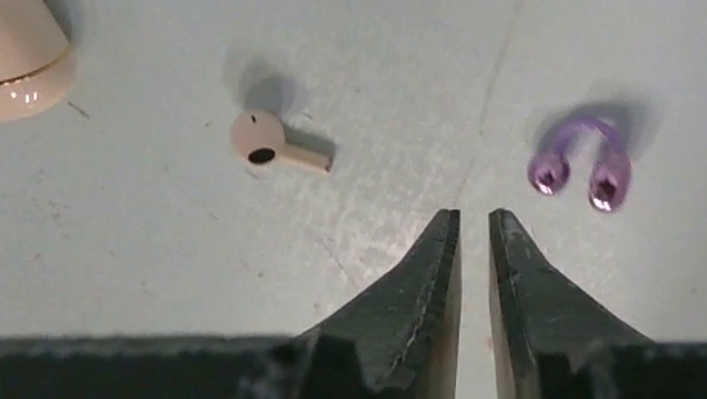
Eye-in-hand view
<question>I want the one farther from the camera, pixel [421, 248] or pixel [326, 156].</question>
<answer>pixel [326, 156]</answer>
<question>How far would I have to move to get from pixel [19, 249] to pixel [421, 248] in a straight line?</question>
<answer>8.4 inches</answer>
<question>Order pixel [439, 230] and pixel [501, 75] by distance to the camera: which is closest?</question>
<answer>pixel [439, 230]</answer>
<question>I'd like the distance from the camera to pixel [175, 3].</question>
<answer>7.2 inches</answer>
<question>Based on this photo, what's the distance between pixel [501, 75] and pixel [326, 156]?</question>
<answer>2.4 inches</answer>
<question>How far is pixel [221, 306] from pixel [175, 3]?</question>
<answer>5.3 inches</answer>
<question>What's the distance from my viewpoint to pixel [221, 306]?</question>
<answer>10.9 inches</answer>
